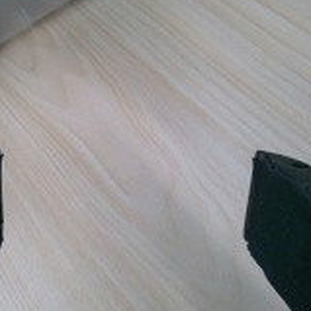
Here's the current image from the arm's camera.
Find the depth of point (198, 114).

232 millimeters

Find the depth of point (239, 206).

203 millimeters

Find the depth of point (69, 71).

263 millimeters

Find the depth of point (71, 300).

190 millimeters

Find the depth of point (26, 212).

216 millimeters

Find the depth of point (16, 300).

193 millimeters

